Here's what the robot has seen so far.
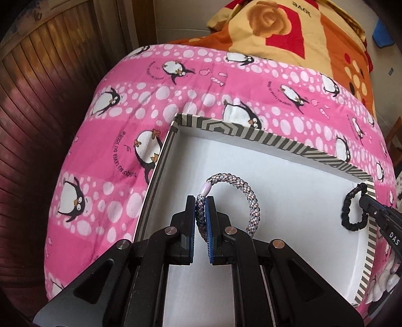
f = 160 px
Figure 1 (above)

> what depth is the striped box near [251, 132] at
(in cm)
14.6 cm.
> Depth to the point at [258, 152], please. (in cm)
16.8 cm.
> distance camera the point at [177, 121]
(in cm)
14.9 cm.
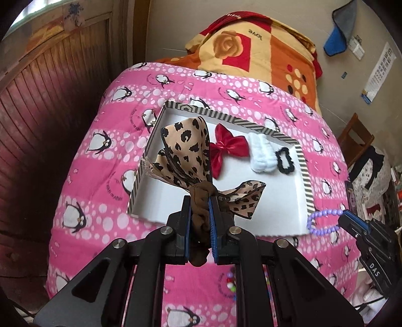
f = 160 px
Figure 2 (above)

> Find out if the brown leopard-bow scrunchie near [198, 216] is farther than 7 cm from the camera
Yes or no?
Yes.
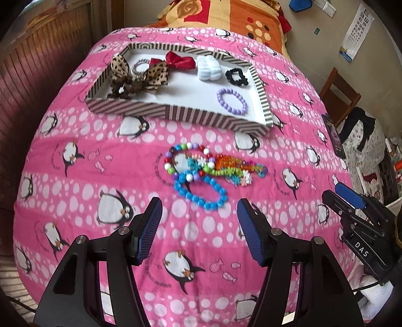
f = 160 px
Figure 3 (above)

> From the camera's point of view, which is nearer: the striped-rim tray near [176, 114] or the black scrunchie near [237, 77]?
The striped-rim tray.
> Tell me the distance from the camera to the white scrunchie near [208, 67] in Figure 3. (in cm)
28.1 cm.
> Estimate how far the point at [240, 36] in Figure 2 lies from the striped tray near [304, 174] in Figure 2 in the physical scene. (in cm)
47.5 cm.
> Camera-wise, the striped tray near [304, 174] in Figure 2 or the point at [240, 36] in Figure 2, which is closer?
The striped tray near [304, 174] in Figure 2.
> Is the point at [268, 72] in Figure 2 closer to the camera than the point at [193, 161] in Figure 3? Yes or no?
No.
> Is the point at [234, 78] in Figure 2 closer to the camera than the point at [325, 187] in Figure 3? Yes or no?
No.
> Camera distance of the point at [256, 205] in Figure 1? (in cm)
11.5 cm.
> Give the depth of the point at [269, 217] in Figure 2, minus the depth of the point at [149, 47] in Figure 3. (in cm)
-4.4 cm.
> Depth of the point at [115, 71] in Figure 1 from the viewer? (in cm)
20.2 cm.
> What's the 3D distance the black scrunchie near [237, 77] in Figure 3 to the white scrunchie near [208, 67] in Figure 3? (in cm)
9.7 cm.
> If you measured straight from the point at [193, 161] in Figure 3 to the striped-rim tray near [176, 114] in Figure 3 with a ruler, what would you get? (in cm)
8.0 cm.
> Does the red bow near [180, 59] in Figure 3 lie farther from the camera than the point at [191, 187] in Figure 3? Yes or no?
Yes.
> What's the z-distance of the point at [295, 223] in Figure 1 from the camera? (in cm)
14.0 cm.
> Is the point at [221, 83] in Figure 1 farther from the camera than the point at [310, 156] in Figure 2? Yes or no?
No.
